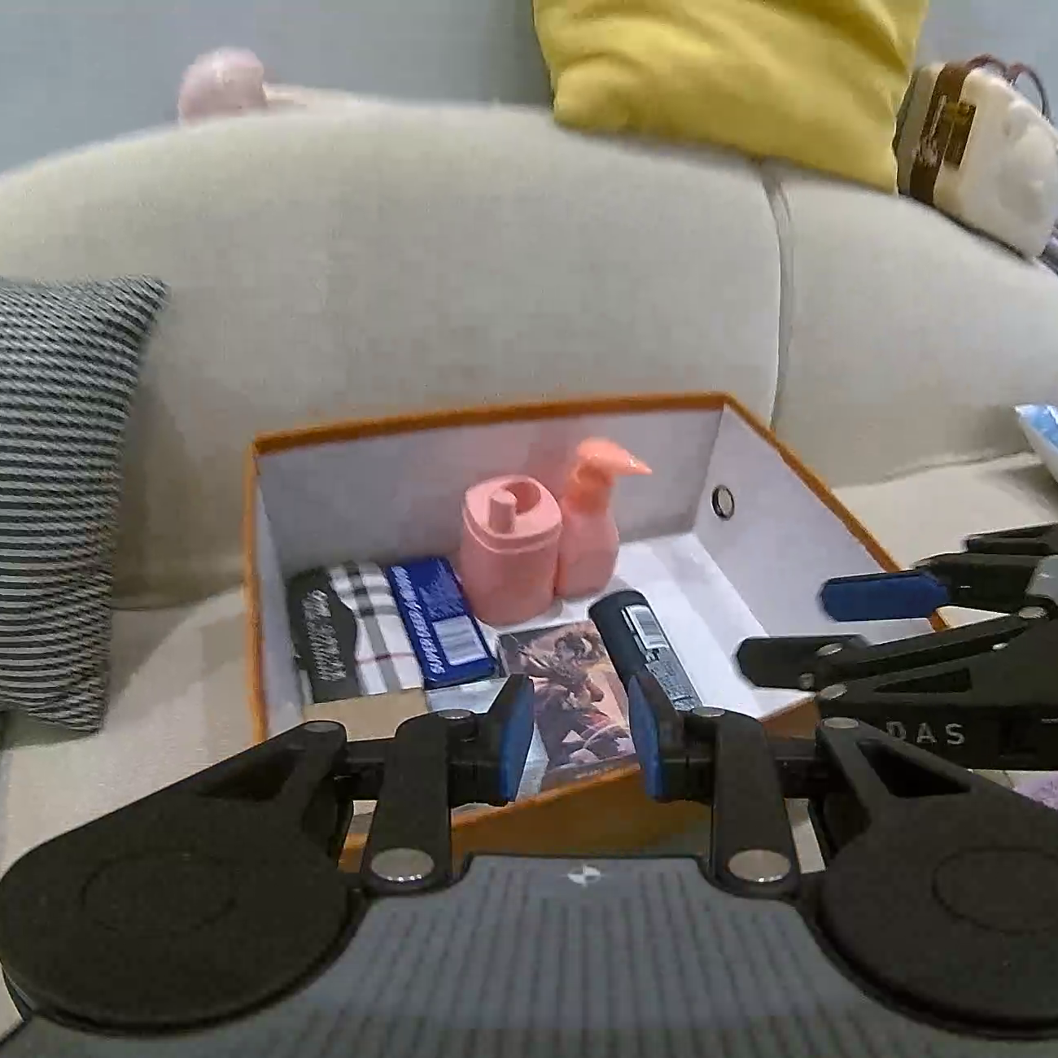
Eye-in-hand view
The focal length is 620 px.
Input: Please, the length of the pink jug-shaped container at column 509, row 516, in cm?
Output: 8.4 centimetres
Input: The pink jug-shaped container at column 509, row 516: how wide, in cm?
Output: 5.3 centimetres
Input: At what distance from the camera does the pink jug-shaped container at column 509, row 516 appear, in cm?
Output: 32.0 centimetres
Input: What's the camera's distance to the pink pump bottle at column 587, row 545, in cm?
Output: 35.0 centimetres
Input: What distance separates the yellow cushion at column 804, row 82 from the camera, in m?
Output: 0.389 metres
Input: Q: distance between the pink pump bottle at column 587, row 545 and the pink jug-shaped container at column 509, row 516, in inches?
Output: 2.1 inches
